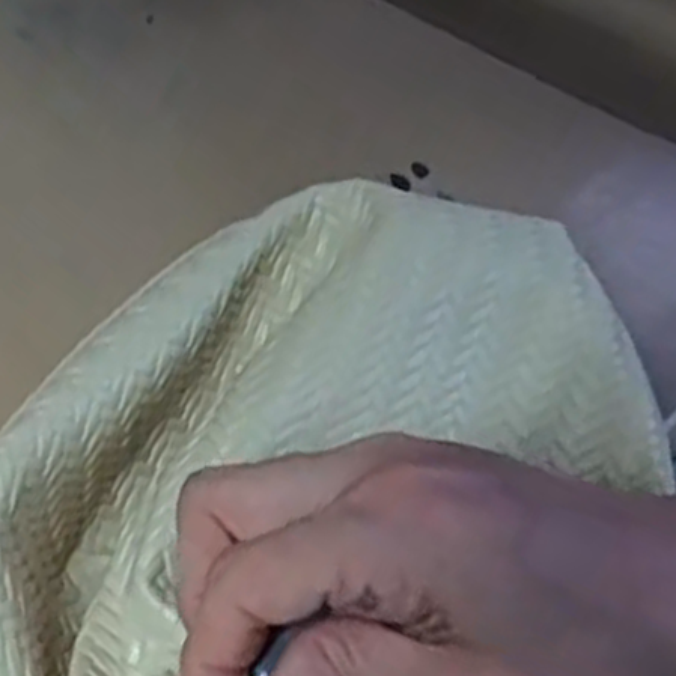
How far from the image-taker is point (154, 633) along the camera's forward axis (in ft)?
0.960

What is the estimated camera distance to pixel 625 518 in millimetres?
265

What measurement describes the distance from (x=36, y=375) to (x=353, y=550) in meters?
0.240

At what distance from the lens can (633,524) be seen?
0.265 meters

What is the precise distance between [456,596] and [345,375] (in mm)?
113

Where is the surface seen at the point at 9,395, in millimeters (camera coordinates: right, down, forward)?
(-133, 23, 433)

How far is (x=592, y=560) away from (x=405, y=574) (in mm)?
41

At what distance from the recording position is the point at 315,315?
34.4 cm

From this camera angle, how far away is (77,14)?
0.624 metres

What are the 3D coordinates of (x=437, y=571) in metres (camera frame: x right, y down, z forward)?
(0.020, 0.049, 0.239)

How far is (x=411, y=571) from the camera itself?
0.787 feet

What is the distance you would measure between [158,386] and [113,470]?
0.033m

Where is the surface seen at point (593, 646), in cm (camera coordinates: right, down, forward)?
(5.3, 6.5, 24.8)

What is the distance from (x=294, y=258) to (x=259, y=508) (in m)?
0.140

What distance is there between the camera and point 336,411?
340 millimetres

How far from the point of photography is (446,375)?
365 millimetres

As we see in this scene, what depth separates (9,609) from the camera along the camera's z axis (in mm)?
296
